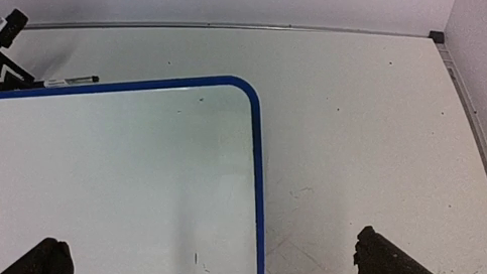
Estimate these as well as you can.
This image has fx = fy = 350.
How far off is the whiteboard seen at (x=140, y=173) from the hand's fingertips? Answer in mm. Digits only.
159

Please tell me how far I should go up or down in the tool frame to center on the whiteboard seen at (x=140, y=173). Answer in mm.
77 down

